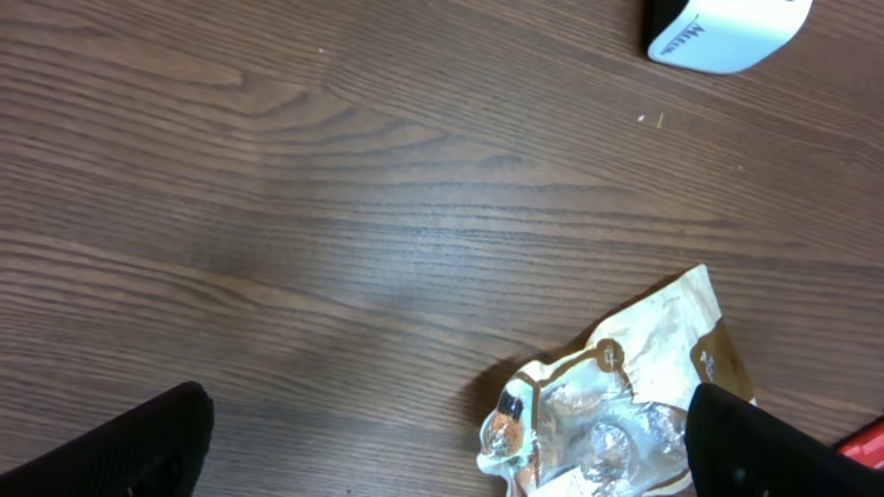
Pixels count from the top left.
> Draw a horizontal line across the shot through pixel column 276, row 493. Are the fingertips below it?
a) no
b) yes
a
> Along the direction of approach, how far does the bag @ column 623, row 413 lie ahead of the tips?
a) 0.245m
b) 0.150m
b
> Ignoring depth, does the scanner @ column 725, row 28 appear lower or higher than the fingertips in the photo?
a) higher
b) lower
a
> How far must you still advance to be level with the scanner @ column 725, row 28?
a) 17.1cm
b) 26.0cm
b
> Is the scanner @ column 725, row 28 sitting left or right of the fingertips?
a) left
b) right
b
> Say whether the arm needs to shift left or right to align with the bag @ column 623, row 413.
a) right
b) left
a
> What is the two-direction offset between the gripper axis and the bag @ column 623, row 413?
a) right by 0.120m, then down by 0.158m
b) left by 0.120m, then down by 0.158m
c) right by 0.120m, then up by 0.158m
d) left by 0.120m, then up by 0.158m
a
